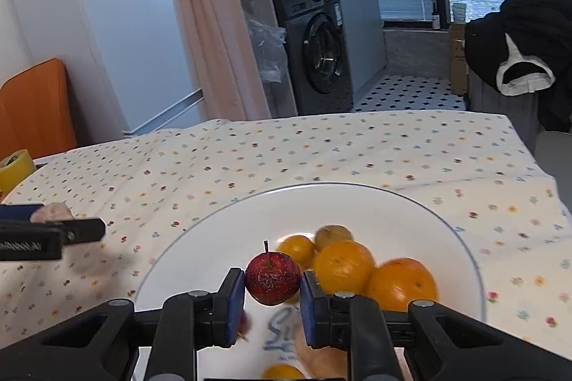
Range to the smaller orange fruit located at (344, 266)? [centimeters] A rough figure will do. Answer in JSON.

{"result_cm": 21}

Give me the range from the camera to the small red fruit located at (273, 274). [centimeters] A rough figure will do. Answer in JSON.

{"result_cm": 14}

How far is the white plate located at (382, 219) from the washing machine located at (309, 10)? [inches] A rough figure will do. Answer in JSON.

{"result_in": 64}

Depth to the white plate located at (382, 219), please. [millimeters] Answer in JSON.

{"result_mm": 241}

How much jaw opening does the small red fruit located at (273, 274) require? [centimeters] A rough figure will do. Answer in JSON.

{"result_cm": 2}

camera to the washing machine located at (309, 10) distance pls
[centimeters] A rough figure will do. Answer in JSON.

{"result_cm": 160}

